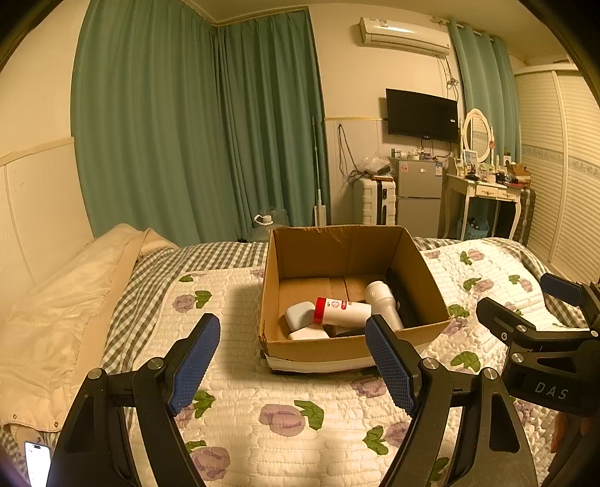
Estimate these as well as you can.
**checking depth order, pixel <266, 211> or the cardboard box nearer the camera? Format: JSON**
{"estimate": "cardboard box"}

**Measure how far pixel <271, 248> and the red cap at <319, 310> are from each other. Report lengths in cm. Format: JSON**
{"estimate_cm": 10.7}

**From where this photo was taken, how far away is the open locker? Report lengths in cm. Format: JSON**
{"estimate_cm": null}

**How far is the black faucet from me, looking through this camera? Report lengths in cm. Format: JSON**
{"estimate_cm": null}

